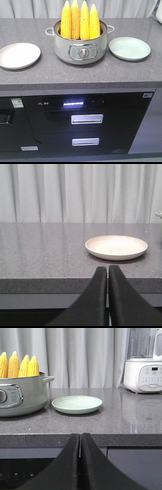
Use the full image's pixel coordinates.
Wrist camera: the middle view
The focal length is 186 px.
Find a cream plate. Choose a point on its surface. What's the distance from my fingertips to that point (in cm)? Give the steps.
Where the fingertips would meet: at (107, 277), depth: about 12.0 cm
Cream plate: at (116, 247), depth: about 61.2 cm
Forward = object depth - fingertip depth = 61.2 - 12.0 = 49.2 cm
Right of the fingertips: about 3.1 cm
Down from the fingertips: about 2.6 cm
Distance = sqrt(forward^2 + right^2 + down^2) = sqrt(49.2^2 + 3.1^2 + 2.6^2) = 49.4 cm
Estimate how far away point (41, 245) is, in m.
0.653
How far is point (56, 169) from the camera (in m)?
0.971
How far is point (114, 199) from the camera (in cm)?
101.2
